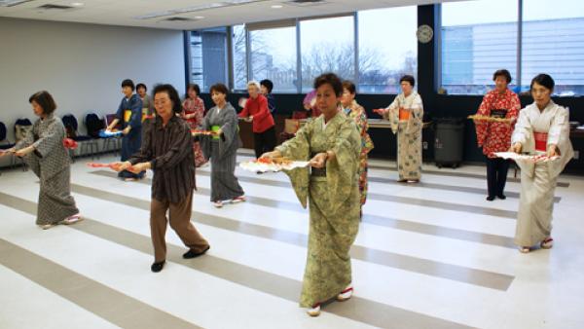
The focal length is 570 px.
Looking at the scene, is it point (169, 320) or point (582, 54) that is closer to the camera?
point (169, 320)

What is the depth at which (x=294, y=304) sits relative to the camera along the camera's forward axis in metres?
4.02

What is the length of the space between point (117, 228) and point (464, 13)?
6.70 m

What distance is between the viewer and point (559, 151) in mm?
4801

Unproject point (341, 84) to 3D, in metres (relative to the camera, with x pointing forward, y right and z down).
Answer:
(3.72, 0.32, -0.52)

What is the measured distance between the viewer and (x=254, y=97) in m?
8.30

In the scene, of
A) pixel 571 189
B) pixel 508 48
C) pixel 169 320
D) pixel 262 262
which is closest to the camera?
pixel 169 320

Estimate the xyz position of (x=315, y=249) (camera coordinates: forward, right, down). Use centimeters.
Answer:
(381, 16, 57)

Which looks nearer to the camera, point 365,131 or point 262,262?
point 262,262

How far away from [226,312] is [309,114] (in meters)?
7.14

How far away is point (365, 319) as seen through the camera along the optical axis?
374 centimetres

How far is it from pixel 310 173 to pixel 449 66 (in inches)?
267

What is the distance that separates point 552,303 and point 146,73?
34.7 ft

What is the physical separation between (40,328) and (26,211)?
3723 millimetres

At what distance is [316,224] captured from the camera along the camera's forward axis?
3.80 m

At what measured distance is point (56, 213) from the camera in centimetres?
630

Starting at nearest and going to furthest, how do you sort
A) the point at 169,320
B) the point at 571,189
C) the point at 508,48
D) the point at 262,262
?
the point at 169,320 < the point at 262,262 < the point at 571,189 < the point at 508,48

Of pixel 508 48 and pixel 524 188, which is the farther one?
pixel 508 48

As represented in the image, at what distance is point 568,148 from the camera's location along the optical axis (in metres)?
4.89

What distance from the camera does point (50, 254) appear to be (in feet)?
17.5

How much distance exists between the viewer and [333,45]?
11.1 m

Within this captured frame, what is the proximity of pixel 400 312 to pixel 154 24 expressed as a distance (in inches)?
378

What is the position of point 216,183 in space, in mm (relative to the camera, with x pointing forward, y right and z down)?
(7012, -930, 234)
